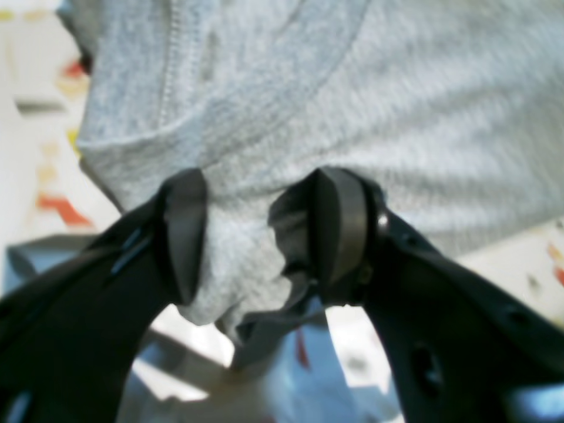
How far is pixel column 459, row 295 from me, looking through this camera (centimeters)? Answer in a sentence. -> It's roughly 6.2 cm from the lens.
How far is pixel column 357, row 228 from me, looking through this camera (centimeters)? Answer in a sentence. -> It's roughly 8.4 cm from the lens.
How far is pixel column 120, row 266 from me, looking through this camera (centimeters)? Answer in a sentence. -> It's roughly 7.1 cm from the lens.
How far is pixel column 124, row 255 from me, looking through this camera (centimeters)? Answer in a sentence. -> It's roughly 7.3 cm from the lens.
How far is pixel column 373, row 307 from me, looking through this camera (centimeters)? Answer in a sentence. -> It's roughly 8.8 cm from the lens.
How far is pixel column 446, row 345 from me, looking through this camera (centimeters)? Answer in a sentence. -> It's roughly 6.4 cm from the lens.
